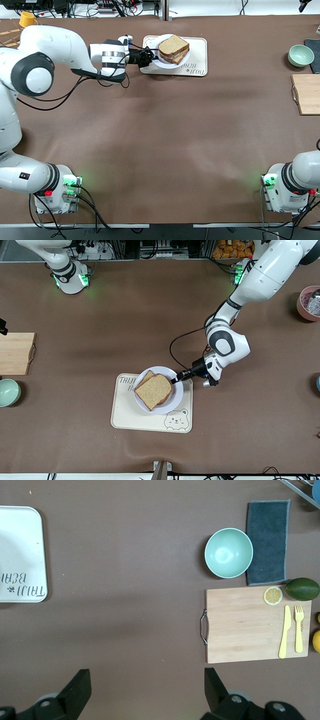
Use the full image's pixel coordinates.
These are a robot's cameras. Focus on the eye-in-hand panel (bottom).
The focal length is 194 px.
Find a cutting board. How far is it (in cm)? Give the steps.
Pixel: (240, 624)
Opposite edges: (207, 626), (309, 621)
Size in pixels = √((309 - 207)² + (626 - 621)²) = 102 px
Physical size ≈ 32.3 cm
Depth = focal length × physical size / size in pixels = 194 × 32.3 / 102 = 61.4 cm
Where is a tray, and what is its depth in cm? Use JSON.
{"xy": [20, 555], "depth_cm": 55.0}
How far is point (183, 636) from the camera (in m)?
0.602
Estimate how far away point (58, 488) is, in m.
0.527
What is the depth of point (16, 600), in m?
0.567
